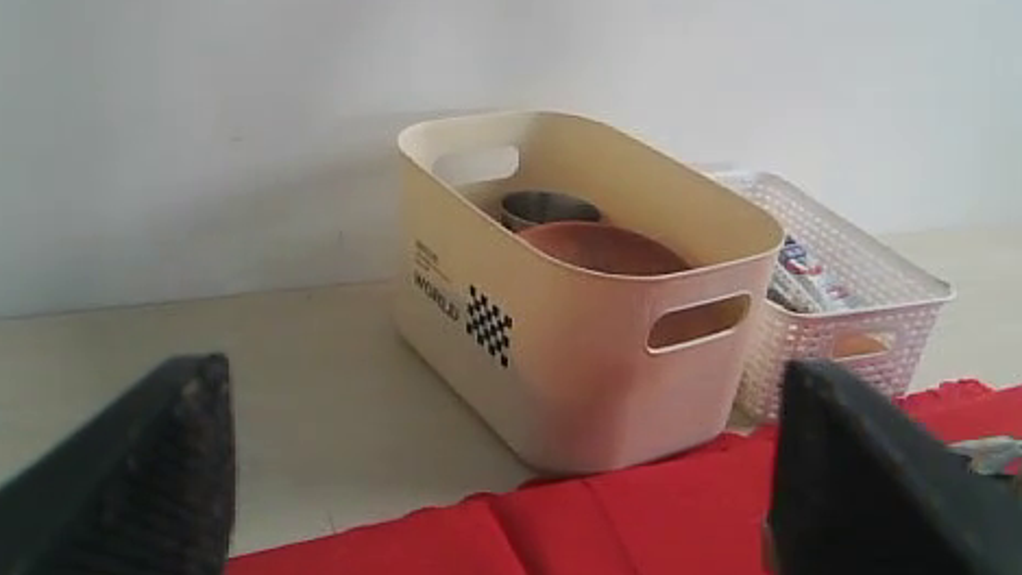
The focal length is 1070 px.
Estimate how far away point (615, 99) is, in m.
0.821
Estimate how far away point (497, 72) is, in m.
0.773
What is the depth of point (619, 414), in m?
0.593
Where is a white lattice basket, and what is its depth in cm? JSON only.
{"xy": [870, 308], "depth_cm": 67.2}
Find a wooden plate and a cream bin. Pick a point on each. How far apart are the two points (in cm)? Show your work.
Wooden plate: pixel (600, 245), depth ~ 69.5 cm
Cream bin: pixel (585, 329), depth ~ 56.8 cm
Gap in the image plane ~ 3.9 cm
Depth gap = 69.5 - 56.8 = 12.7 cm
Distance = sqrt(gap in the image plane**2 + depth gap**2) = sqrt(3.9**2 + 12.7**2) = 13.3 cm
